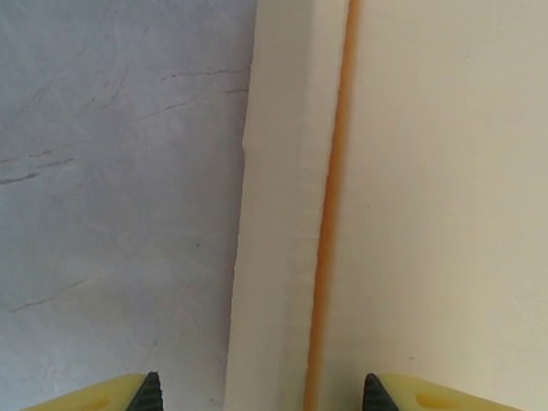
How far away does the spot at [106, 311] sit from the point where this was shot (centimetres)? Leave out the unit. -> 12
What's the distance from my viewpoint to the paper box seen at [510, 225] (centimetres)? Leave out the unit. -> 11
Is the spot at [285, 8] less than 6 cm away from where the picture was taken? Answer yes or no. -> no
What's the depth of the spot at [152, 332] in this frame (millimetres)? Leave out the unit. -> 125
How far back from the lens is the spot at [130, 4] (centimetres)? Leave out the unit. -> 12
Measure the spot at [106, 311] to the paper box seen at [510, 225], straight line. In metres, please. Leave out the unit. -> 0.09
